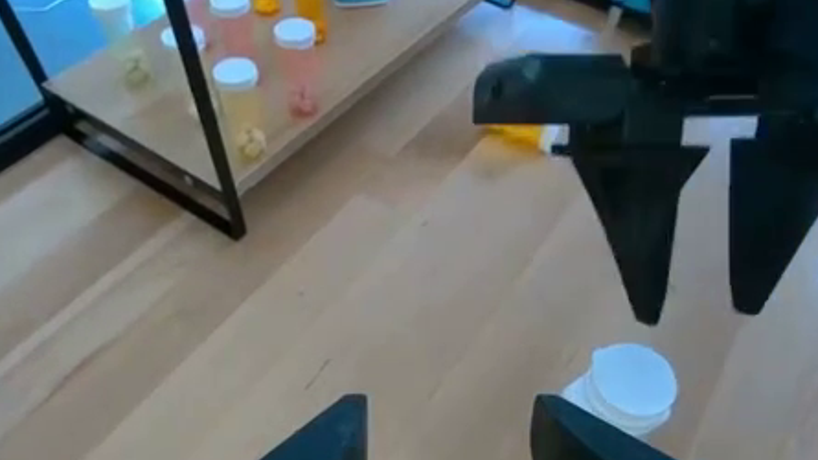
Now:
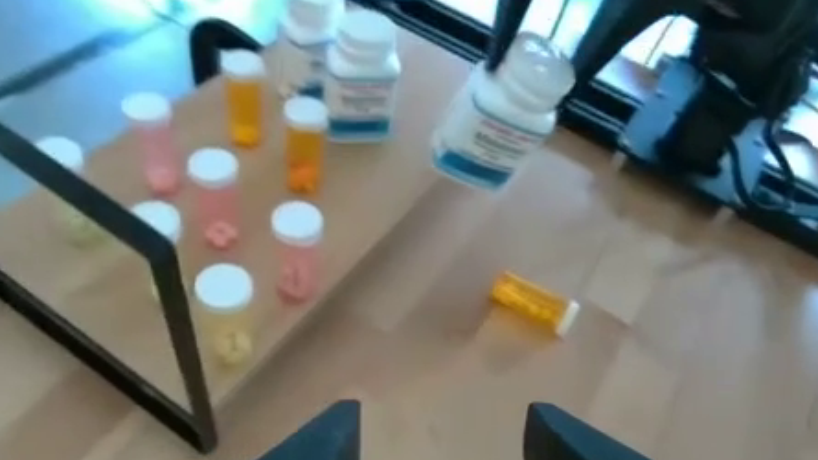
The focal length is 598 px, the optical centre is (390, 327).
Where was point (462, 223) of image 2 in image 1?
[461, 75]
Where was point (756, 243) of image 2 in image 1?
hidden
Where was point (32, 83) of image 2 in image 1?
hidden
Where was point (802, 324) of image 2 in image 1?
hidden
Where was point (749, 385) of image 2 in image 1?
[731, 185]
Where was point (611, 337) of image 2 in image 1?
hidden
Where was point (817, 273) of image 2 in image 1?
hidden
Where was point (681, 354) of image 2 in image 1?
hidden
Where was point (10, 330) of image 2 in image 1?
[85, 164]
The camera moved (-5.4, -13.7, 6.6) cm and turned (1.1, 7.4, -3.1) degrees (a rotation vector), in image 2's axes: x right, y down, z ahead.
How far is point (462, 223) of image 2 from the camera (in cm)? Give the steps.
Match in image 1: (461, 75)
Lens distortion: small
Without the rotation = (461, 75) rotated by (-1.1, -7.4, 3.1) degrees = (396, 92)
Parallax in y = 92 − 223 = -131 px
Pixels from centre = 92 − 327 = -235 px
Depth = (focal length × move down − pixels from centre × move ahead) / parallax = (598 × (-13.7) − (-235) × 6.6) / (-131) = (-8192.6 − (-1551)) / (-131) = -6641.6 / (-131) = 50.7 cm
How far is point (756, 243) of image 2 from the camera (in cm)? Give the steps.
Match in image 1: hidden, so can't triangulate
Depth by eye ≈ 55.3 cm
